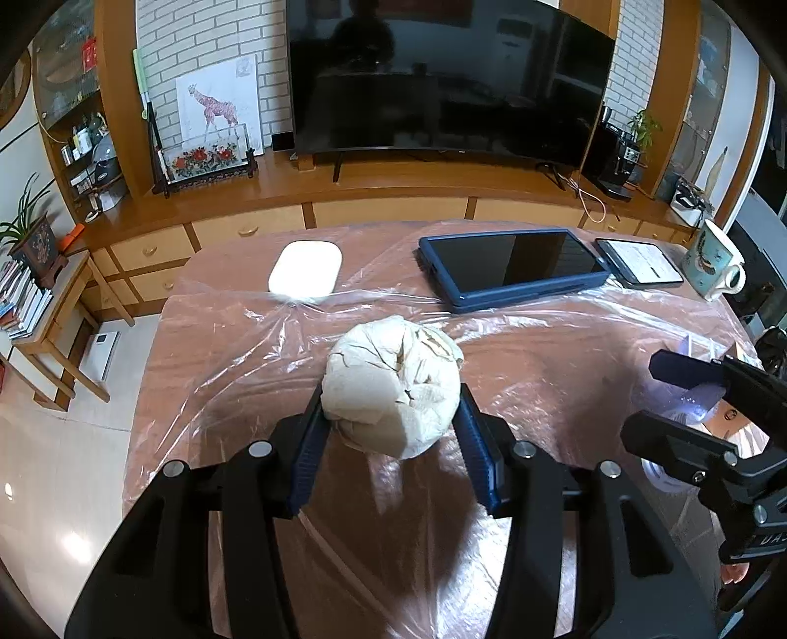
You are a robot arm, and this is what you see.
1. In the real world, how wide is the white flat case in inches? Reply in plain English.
The white flat case: about 1.7 inches.
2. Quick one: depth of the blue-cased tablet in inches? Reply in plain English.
Approximately 7.8 inches.
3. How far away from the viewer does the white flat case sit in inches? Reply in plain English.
7.4 inches, roughly.
